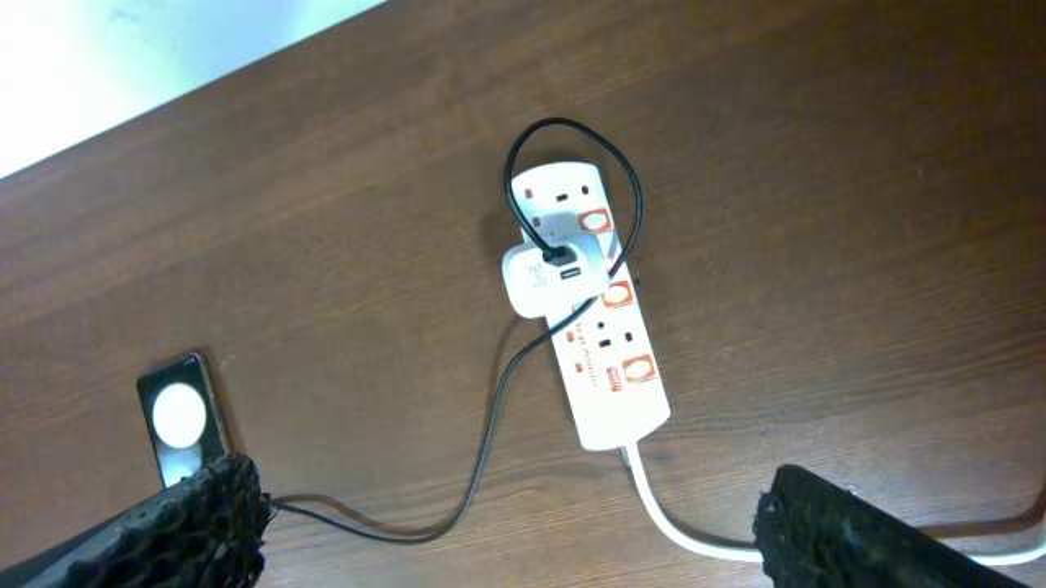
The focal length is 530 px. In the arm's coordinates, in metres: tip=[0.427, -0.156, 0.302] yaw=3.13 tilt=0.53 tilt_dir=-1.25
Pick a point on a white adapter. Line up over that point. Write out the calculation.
White adapter: pixel (605, 351)
Where the gripper would land: (598, 371)
Gap right in the image ≈ 0.005 m
Gap up in the image ≈ 0.014 m
Image right, in the arm's axes = (cos(yaw), sin(yaw)) = (cos(3.13), sin(3.13)) = (-1.000, 0.012)
Image up, in the arm's axes = (-sin(yaw), cos(yaw)) = (-0.012, -1.000)
Move = gap right * image right + gap up * image up = 0.005 * (-1.000, 0.012) + 0.014 * (-0.012, -1.000) = (-0.005, -0.014) m
New position = tip + move = (0.427, -0.156) + (-0.005, -0.014) = (0.422, -0.170) m
Distance to move = sqrt((-0.005)^2 + (-0.014)^2) = 0.015 m
Lined up to begin with (within 0.02 m)? 0.015 < 0.02, so yes
